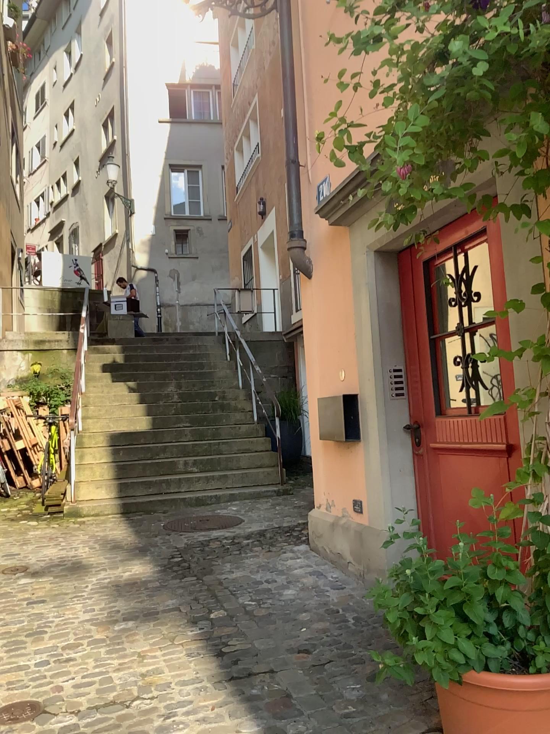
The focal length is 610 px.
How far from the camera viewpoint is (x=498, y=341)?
255 centimetres

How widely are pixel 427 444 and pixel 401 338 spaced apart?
0.62 metres

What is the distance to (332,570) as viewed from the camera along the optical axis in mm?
3830

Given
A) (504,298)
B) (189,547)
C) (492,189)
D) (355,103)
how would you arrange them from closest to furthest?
(492,189) < (504,298) < (355,103) < (189,547)

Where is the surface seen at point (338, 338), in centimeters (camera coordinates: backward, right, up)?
(-418, 43, 18)

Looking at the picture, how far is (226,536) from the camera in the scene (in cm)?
482

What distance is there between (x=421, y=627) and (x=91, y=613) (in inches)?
82.4

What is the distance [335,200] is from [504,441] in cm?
163

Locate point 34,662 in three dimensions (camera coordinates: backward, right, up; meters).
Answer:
(-2.77, -1.10, -1.35)

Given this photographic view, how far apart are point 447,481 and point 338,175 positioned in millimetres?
1909

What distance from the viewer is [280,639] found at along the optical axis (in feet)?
9.36

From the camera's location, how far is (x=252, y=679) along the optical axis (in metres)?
2.49

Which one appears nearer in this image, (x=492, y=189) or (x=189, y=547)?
(x=492, y=189)

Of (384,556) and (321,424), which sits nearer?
(384,556)

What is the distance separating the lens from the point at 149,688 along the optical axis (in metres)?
2.49

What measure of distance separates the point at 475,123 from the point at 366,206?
1411 mm

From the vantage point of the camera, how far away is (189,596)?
353 cm

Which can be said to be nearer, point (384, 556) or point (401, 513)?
point (401, 513)

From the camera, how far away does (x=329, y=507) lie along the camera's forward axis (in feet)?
13.6

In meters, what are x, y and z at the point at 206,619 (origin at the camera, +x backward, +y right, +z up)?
(-3.16, -0.36, -1.32)

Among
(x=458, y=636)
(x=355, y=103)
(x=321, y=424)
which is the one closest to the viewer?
(x=458, y=636)

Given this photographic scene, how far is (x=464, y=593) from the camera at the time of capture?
1.78 m

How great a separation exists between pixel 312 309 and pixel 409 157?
7.95 feet
